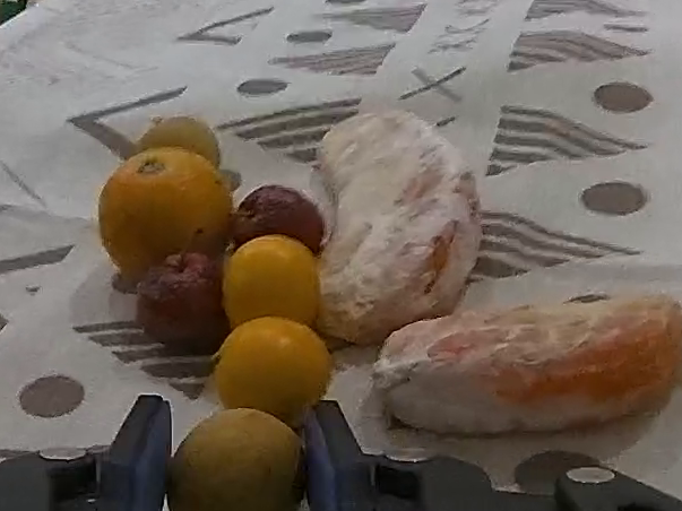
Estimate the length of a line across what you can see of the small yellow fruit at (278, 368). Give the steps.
Physical span ≈ 2.4 cm
Endpoints: (218, 353), (329, 381)
Span in the image = √((329 − 218)² + (381 − 353)²) = 114 px
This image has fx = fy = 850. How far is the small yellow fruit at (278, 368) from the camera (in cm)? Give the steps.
Depth = focal length × physical span ÷ span in the image = 850 × 2.4 ÷ 114 = 17.9 cm
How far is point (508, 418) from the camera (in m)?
0.158
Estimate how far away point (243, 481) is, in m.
0.140
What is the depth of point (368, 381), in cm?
18.8
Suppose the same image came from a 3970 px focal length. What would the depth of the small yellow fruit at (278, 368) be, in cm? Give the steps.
Depth = focal length × physical span ÷ span in the image = 3970 × 2.4 ÷ 114 = 83.6 cm
